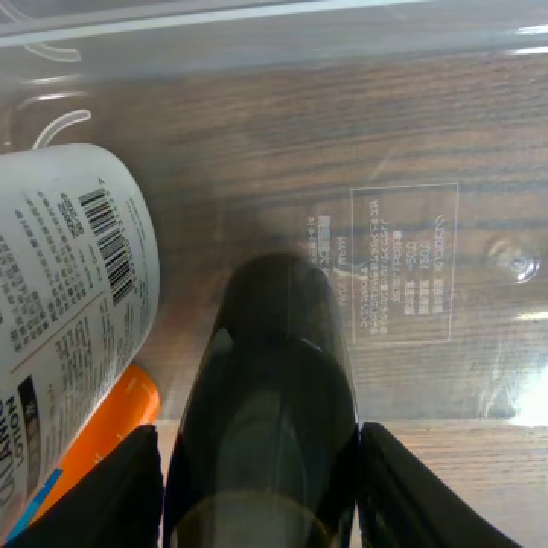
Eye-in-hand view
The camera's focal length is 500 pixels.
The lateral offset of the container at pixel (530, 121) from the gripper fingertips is 7.2 cm to the right.
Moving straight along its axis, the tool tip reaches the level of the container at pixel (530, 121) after 6.5 cm.
